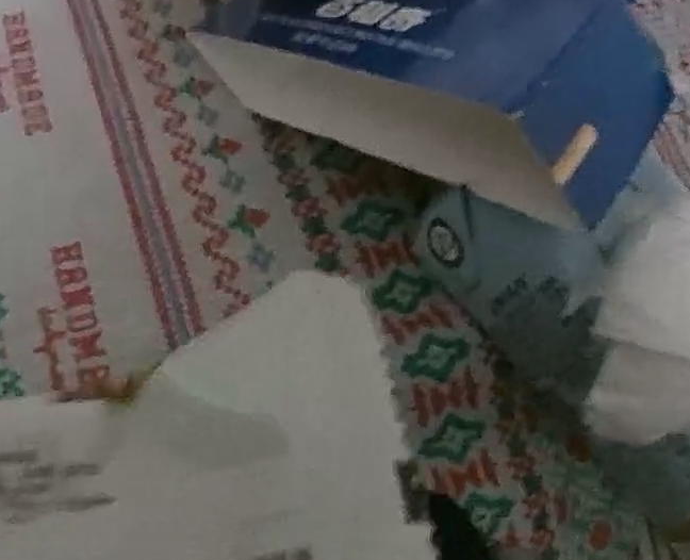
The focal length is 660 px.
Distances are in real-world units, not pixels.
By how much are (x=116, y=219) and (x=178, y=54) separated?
1.96 inches

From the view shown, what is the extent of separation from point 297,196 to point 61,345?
6.1cm

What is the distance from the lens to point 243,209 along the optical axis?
0.463 feet

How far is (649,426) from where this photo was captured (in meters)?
0.11

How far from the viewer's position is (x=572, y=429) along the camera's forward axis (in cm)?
14.6

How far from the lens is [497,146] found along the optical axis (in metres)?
0.10

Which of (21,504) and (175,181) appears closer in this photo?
(21,504)

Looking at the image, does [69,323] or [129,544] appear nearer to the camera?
[129,544]

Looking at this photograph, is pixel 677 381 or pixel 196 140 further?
pixel 196 140

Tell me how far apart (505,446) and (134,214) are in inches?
3.75

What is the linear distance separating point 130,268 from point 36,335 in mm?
24

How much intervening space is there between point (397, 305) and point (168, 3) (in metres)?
0.10

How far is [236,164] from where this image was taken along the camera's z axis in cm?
14.5

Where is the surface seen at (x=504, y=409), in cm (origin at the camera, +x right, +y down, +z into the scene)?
(3.7, 2.8, 14.2)

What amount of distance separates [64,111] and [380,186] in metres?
0.08

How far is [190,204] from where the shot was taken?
0.14m

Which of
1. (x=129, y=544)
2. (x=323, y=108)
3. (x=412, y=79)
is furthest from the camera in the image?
(x=323, y=108)

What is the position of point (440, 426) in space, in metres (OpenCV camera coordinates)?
(0.021, 0.030, 0.136)

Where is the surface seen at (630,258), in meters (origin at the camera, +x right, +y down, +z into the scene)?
(0.051, -0.003, 0.108)

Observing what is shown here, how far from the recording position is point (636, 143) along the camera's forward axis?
0.11 metres

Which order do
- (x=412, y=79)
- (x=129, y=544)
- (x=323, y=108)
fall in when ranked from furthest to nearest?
(x=323, y=108) > (x=412, y=79) > (x=129, y=544)

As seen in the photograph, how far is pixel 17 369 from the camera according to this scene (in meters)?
0.11

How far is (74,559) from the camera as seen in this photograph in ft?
0.29
